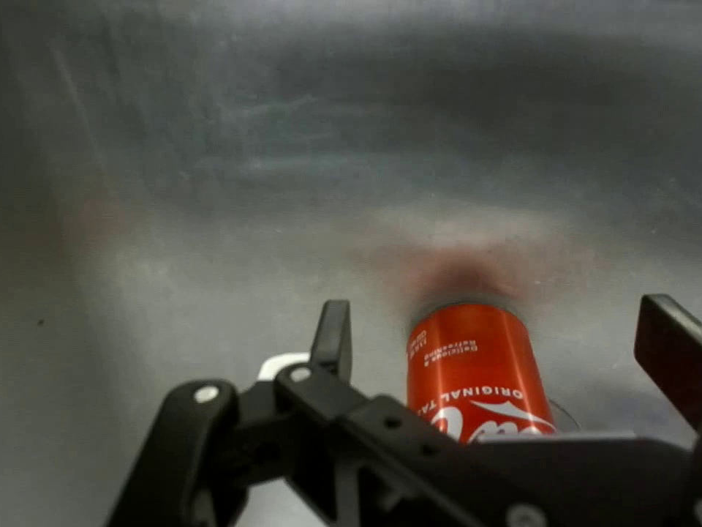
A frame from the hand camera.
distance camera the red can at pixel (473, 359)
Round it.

Close to 20 cm.

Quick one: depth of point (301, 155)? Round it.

20 cm, roughly.

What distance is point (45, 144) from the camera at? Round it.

The depth is 17 cm.

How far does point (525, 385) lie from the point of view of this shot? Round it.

19 cm.

